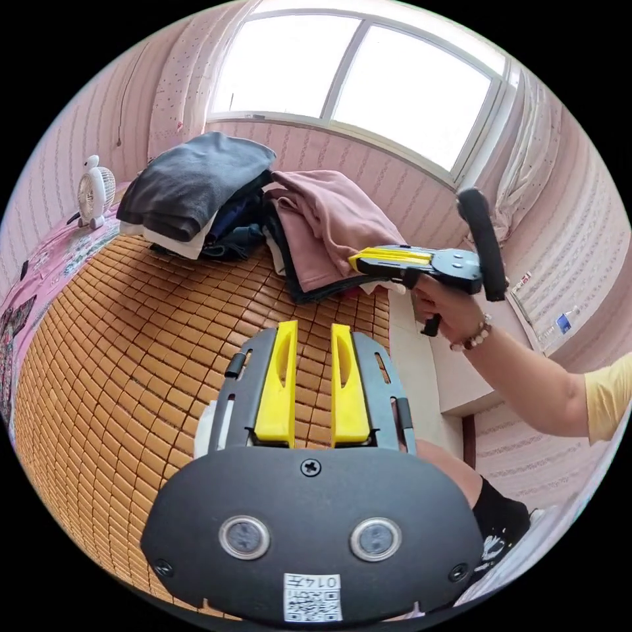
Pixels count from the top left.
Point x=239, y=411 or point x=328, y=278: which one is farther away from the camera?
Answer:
point x=328, y=278
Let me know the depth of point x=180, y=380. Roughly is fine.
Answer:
roughly 19 centimeters
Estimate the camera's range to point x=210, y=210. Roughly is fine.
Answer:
roughly 19 centimeters
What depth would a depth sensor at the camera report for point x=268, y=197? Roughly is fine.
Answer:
roughly 33 centimeters
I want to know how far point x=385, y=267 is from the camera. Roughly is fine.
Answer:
roughly 18 centimeters
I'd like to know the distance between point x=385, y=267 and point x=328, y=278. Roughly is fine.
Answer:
roughly 11 centimeters
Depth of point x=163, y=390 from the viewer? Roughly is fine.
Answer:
roughly 17 centimeters
